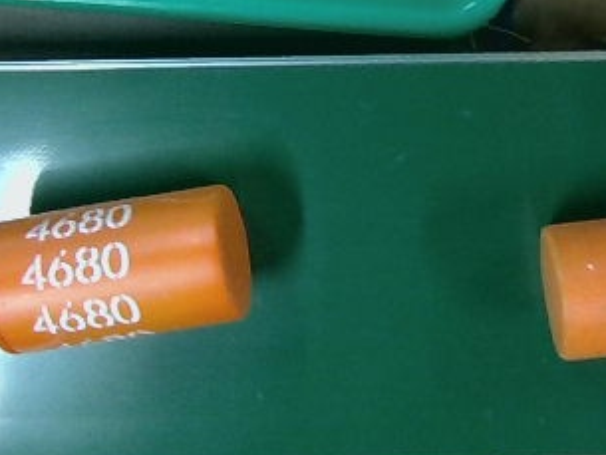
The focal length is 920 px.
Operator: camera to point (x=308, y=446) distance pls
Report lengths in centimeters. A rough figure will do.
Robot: 35 cm
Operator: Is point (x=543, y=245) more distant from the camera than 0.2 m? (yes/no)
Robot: yes
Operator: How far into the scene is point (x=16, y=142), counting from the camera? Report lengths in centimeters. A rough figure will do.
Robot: 33 cm
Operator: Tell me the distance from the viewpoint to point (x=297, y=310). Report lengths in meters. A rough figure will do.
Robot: 0.34 m
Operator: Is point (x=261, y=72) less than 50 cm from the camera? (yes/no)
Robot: yes
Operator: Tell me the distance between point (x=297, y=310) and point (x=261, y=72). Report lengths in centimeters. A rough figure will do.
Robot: 9 cm
